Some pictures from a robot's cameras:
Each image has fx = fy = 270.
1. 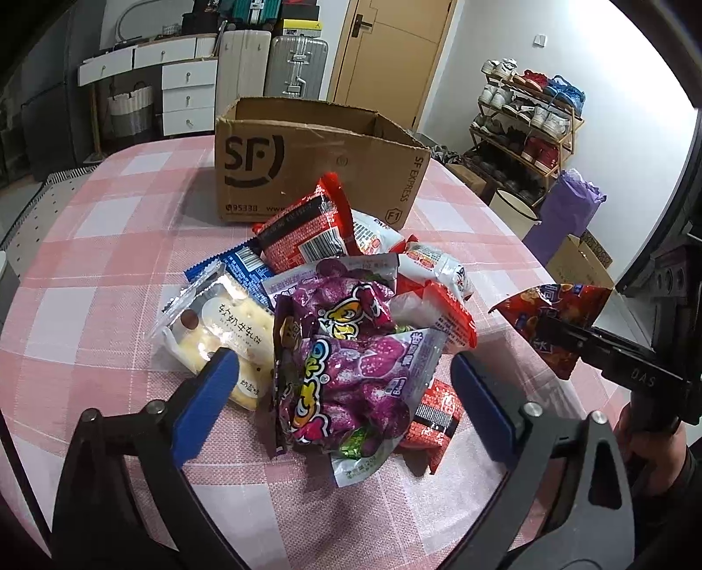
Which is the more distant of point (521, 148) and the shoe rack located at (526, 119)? point (521, 148)
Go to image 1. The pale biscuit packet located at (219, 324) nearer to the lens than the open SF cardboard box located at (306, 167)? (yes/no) yes
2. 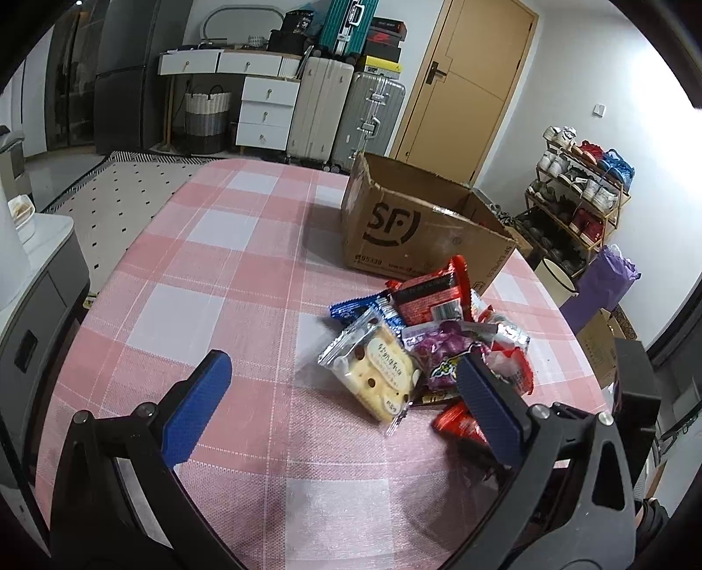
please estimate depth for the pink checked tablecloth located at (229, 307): 27.6 cm
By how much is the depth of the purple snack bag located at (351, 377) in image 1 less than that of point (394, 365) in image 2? 9.8 cm
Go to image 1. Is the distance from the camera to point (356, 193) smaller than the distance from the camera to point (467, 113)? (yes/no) yes
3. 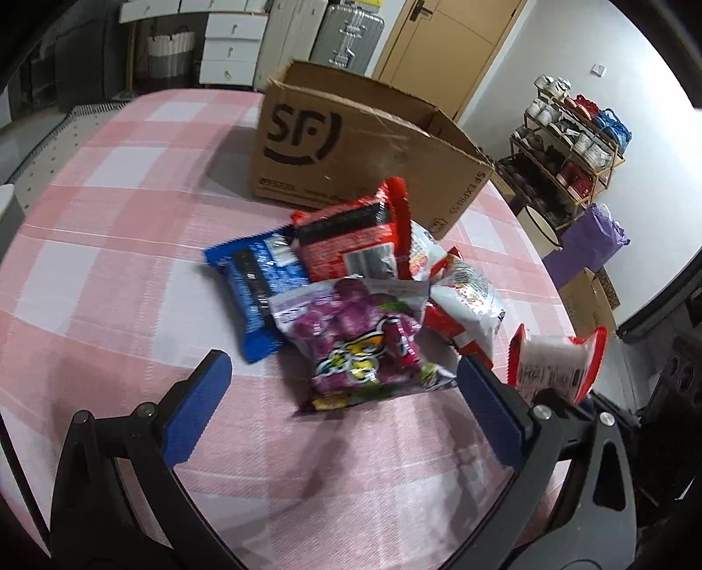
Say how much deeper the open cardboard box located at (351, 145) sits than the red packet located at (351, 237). 4.0 cm
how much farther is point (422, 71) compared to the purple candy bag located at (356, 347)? 191.1 cm
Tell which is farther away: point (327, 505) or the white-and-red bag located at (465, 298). the white-and-red bag located at (465, 298)
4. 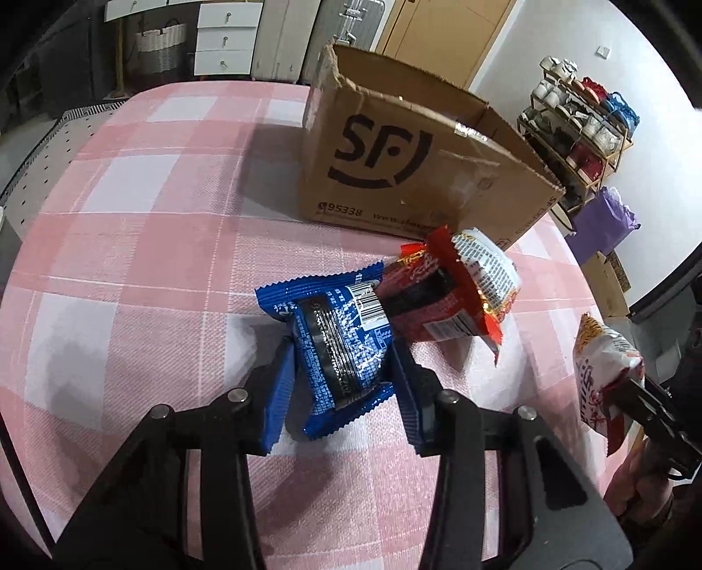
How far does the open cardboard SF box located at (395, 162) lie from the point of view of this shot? 17.4 cm
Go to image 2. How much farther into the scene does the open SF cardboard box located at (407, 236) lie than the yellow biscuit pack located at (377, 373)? 12.0 cm
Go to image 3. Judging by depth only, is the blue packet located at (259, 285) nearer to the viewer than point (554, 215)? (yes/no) yes
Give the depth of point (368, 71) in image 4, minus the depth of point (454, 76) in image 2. -180.8 cm
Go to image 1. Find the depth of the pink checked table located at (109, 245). 23.5 cm
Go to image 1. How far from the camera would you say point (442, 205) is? 46.5 cm
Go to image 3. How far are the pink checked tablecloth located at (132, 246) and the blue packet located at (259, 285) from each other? 13.6 cm
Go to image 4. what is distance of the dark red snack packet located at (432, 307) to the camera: 14.9 cm
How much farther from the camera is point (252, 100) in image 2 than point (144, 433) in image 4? 154.8 cm
